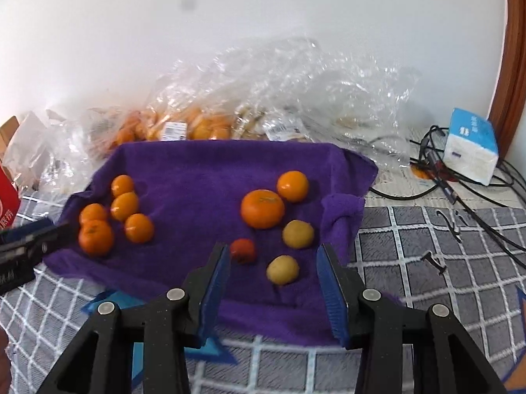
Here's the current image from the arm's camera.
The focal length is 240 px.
### Compared to 0.04 m, is the small yellow fruit near (x=282, y=270) wider?
No

### How far does the camera sit from the purple towel near (x=191, y=187)? Answer in a sentence.
From where the picture was taken, the purple towel near (x=191, y=187) is about 0.286 m away.

